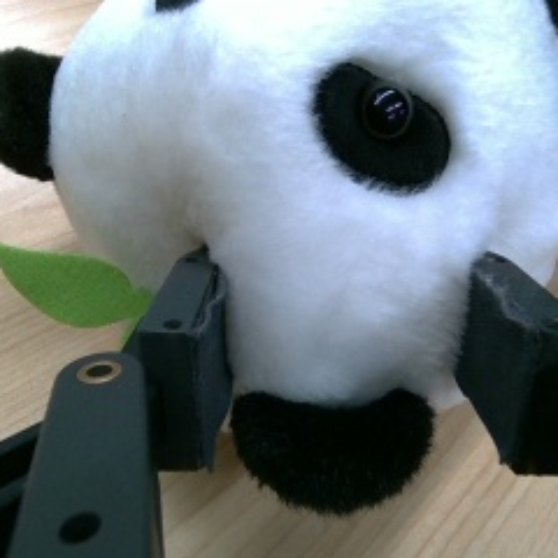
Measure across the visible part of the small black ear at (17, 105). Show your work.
Physical size ~ 3.1 cm
Edge pixels: (14, 171), (21, 50)
Size in the image = sqrt((21 - 14)**2 + (171 - 50)**2) = 121 px
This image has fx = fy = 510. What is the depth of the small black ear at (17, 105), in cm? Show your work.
Distance from the camera = focal length * physical size / size in the image = 510 * 3.1 / 121 = 13.1 cm
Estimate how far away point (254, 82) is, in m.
0.089
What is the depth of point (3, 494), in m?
0.066
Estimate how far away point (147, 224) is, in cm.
11.8
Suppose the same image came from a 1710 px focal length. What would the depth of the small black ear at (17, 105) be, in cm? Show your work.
Distance from the camera = focal length * physical size / size in the image = 1710 * 3.1 / 121 = 43.8 cm
